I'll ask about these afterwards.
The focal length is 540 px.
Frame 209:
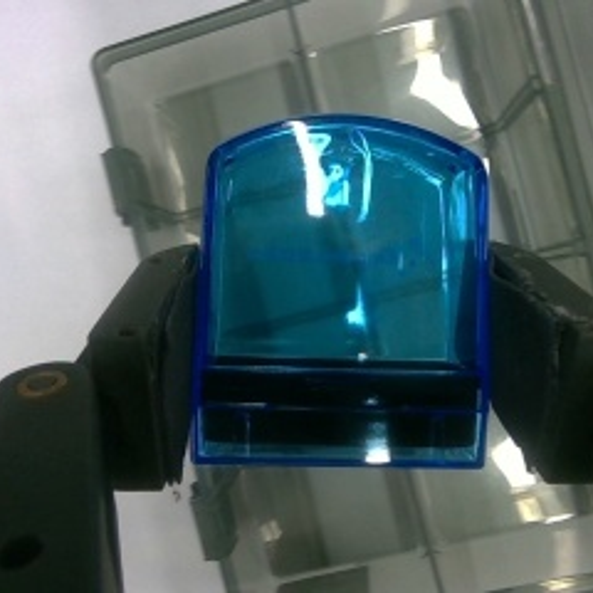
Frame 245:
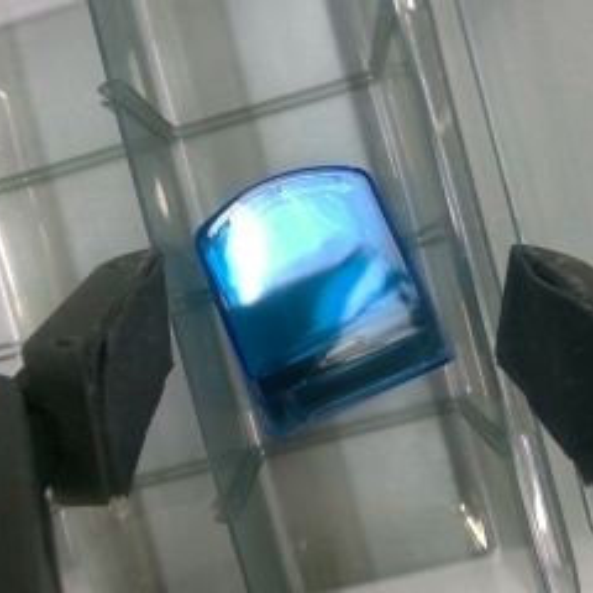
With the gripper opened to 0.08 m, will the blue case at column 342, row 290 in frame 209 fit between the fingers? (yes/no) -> yes
